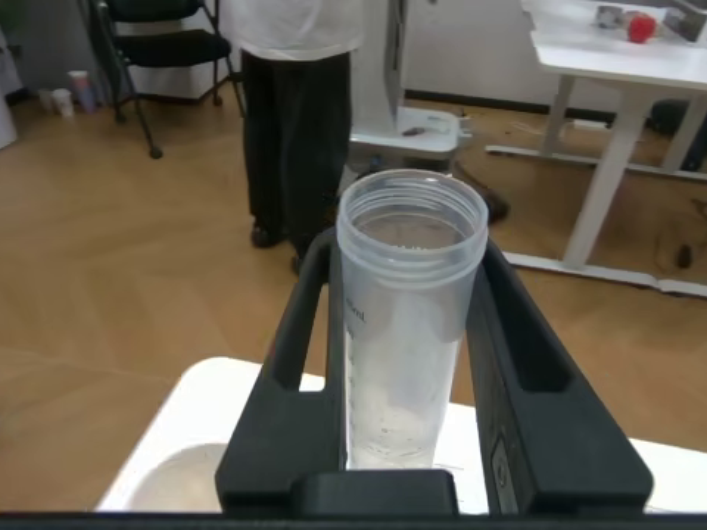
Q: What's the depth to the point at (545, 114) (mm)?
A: That's 2940 millimetres.
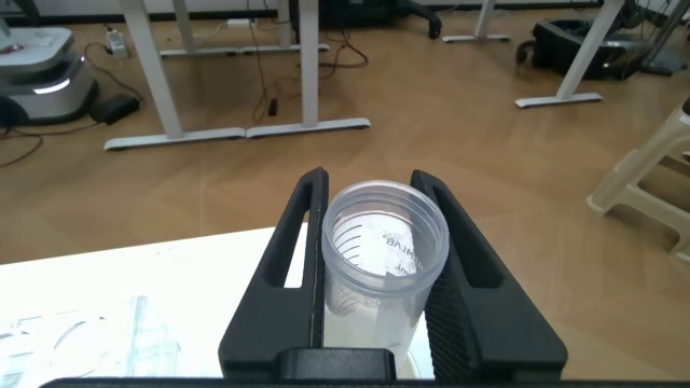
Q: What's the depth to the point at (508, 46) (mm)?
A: That's 2568 millimetres.
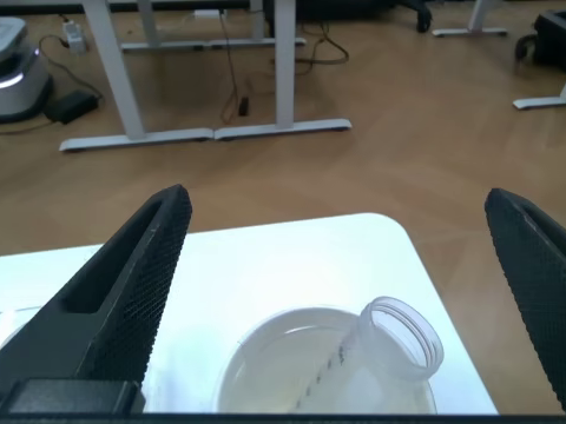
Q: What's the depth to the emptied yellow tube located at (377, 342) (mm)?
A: That's 138 millimetres.
